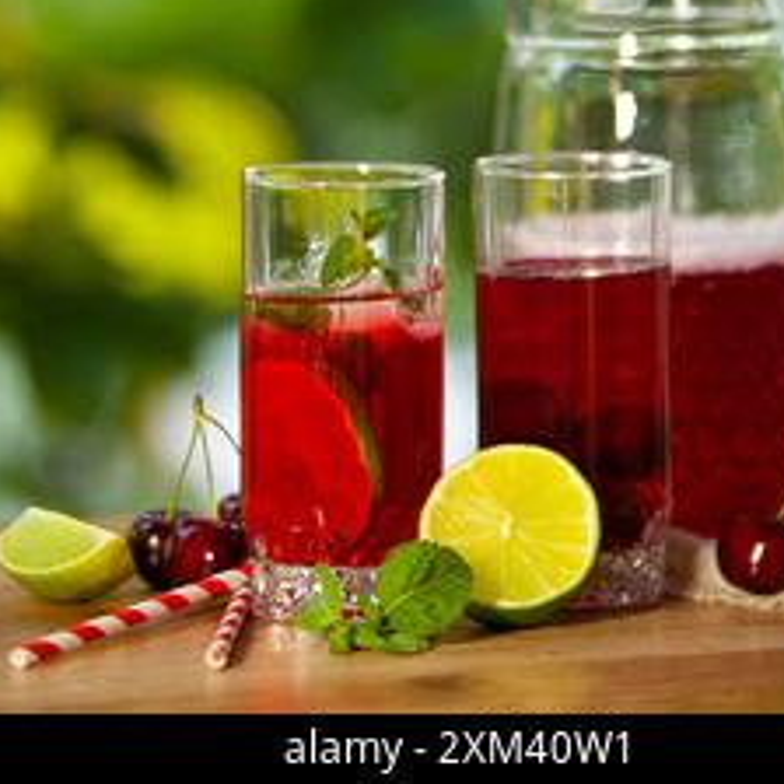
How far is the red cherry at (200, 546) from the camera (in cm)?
134.5
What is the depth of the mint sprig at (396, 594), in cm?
124.8
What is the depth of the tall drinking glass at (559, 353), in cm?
131.8
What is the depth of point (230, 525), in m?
1.375
